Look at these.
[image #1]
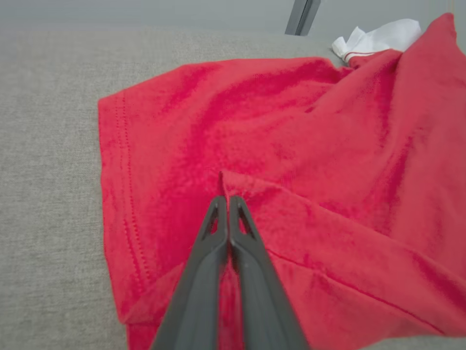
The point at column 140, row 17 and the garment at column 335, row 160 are five hundred thirty-eight millimetres apart.
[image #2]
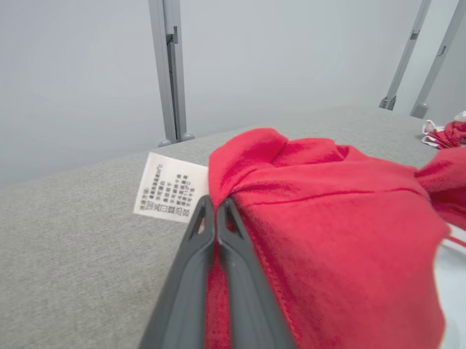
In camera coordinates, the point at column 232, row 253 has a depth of seventy-four millimetres.
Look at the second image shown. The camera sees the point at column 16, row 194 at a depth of two hundred forty-six millimetres.
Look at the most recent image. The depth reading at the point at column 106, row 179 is two hundred seventy-one millimetres.
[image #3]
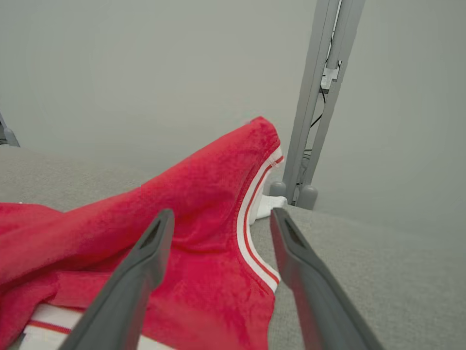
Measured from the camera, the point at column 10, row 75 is six hundred eighty-four millimetres away.
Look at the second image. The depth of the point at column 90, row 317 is one hundred thirty-eight millimetres.
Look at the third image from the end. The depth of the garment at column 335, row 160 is one hundred sixty-four millimetres.
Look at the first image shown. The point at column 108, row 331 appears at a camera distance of one hundred two millimetres.
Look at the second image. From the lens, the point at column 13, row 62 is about four hundred one millimetres away.
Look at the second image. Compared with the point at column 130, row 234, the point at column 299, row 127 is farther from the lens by two hundred thirty-five millimetres.
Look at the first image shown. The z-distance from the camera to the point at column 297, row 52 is two hundred eighty millimetres.
